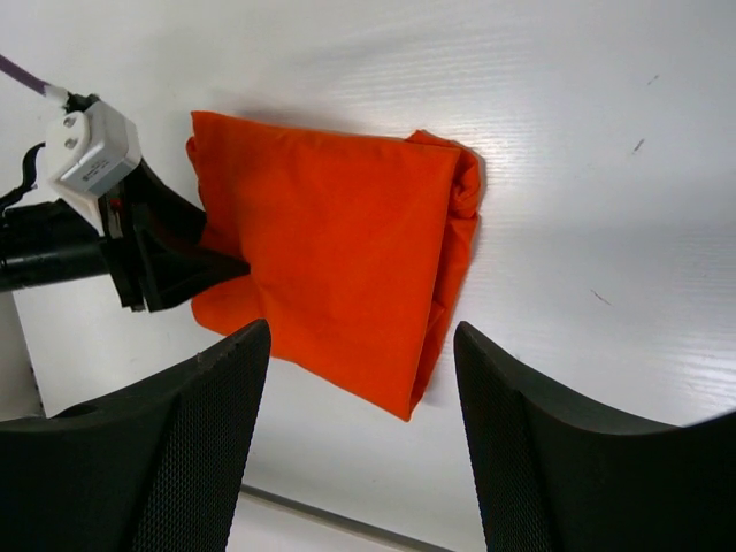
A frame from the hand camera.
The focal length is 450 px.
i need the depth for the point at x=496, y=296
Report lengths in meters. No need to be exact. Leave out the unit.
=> 0.33
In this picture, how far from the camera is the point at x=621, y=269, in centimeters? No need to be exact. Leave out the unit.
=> 29
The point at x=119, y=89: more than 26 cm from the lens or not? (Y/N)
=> Y.
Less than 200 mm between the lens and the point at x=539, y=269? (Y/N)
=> N.
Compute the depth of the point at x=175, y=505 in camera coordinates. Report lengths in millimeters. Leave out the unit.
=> 83
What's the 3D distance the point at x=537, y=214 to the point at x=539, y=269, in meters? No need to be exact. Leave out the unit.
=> 0.04
